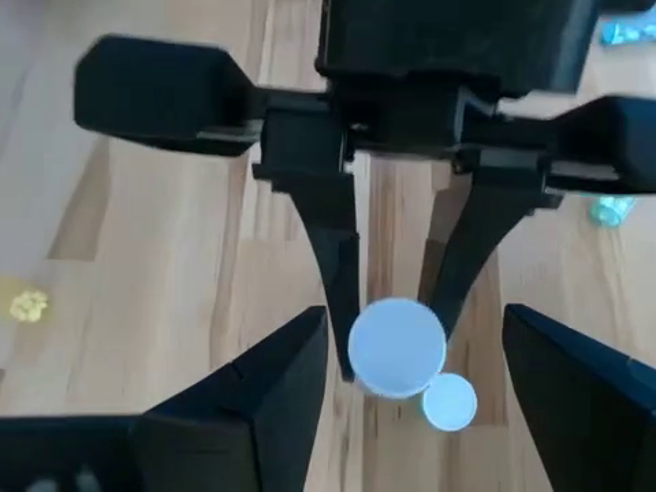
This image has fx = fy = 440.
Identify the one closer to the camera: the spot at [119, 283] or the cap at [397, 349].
the cap at [397, 349]
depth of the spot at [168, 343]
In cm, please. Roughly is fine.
approximately 29 cm
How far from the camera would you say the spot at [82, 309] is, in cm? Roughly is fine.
approximately 30 cm
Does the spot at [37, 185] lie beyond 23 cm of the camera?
yes
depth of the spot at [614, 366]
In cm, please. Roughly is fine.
approximately 7 cm
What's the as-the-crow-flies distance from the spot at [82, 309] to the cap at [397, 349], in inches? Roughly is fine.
approximately 10 in
